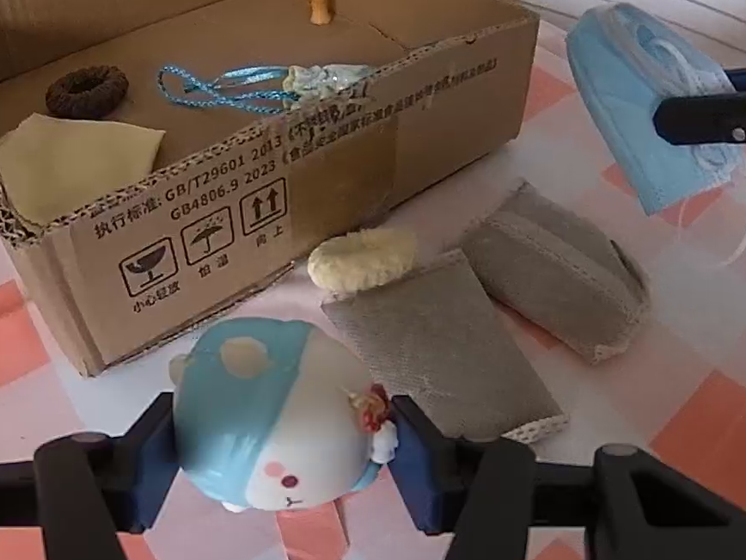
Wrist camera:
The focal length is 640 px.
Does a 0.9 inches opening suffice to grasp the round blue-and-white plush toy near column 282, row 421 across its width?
no
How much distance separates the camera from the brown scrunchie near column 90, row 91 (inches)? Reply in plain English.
As far as I can tell, the brown scrunchie near column 90, row 91 is 12.8 inches from the camera.
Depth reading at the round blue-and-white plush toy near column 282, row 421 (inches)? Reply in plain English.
The image puts the round blue-and-white plush toy near column 282, row 421 at a depth of 4.6 inches.
